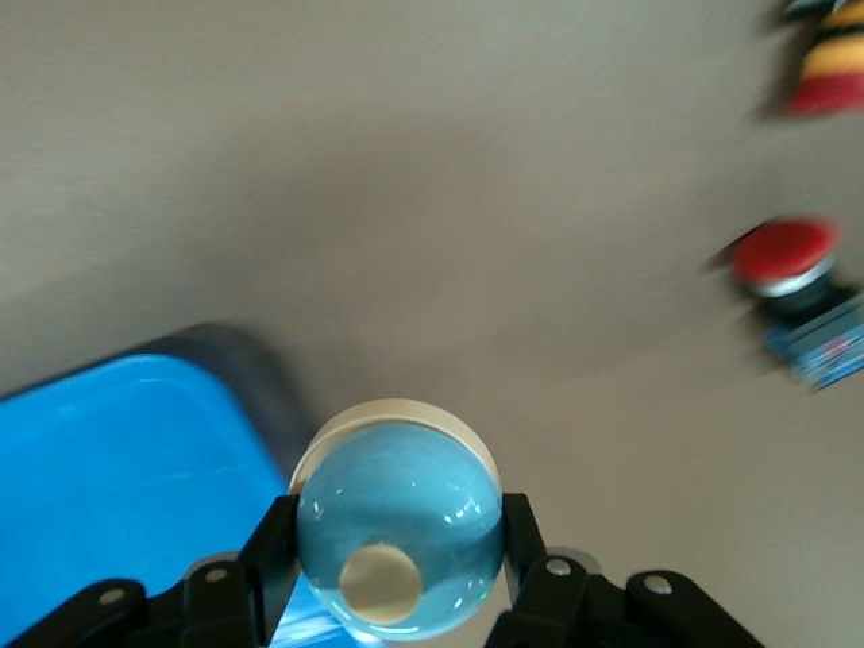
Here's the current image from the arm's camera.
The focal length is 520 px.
> What's the minimum gripper opening that fits around the cream button at (381, 585)? [cm]
2
> Based on this photo, what's the distance between the red button at (790, 258) and the cream button at (381, 585)? [cm]
22
> Tell me how far into the scene the cream button at (381, 585) sits, measured from the camera. [cm]
12
> I want to know how far the red button at (790, 258) is from the camera. [cm]
22
